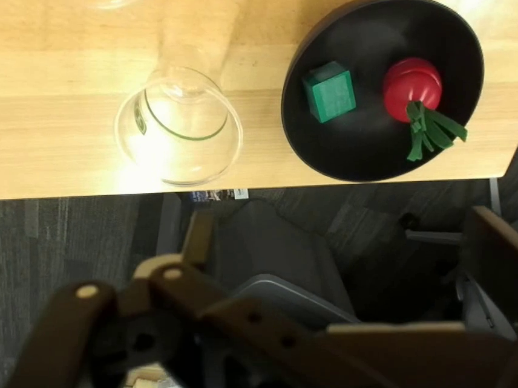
> Facing the camera, which way do I nudge the green block at <327, 80> so it gets nearer the red radish at <413, 78>, my right or left?
Left.
> If the red radish at <413, 78> tows the green block at <327, 80> behind it, which way is the pair heading in the image, right or left?
Right.
> Someone sees this photo reflected in a mirror. Which half, left or right, should they look at to find the part of the black bowl at <385, 28>?
Left.
> To find the black bowl at <385, 28> in a copy of this photo flipped top-to-bottom, should you look on the right or left?
Right.
